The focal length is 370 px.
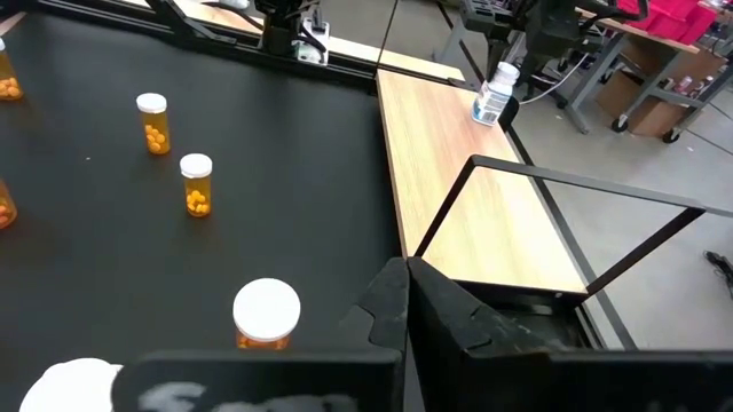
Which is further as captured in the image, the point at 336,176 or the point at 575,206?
the point at 575,206

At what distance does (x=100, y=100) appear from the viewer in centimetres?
44.1

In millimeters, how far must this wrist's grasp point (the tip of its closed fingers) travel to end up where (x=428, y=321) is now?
32

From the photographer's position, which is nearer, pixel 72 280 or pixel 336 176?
pixel 72 280

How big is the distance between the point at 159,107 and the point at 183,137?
6.6 centimetres

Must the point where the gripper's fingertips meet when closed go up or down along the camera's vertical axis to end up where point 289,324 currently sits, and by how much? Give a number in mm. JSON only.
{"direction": "down", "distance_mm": 61}

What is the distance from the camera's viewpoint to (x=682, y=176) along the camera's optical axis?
2802 millimetres

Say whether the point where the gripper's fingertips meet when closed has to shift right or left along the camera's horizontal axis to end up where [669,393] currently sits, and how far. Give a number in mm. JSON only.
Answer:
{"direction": "right", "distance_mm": 18}

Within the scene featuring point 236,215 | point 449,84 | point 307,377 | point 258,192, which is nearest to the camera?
point 307,377

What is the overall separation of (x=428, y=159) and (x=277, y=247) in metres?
0.22

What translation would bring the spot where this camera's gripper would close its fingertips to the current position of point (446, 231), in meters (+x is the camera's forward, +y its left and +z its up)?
(0.276, -0.071, -0.007)

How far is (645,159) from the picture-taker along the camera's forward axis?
2.82 meters

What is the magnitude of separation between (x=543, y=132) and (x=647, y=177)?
0.81 meters

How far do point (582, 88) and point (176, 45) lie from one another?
326.3cm

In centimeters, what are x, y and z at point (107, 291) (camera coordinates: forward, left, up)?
(29.5, 21.0, -6.8)

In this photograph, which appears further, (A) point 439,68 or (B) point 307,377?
(A) point 439,68

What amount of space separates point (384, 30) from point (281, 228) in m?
3.16

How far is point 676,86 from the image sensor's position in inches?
112.90

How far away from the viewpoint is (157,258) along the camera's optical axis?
0.33 metres

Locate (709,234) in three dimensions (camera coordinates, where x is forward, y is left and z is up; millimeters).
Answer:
(2381, -2220, -175)

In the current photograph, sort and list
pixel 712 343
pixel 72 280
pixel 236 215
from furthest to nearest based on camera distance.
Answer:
pixel 712 343 → pixel 236 215 → pixel 72 280

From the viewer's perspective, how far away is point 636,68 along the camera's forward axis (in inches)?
118.50

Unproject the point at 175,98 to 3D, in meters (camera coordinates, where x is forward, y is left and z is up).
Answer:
(0.480, 0.251, 0.141)

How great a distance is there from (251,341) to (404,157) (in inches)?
11.11

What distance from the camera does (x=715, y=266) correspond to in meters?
2.14

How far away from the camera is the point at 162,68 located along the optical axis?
51.7 cm

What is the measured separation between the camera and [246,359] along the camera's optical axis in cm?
3.4
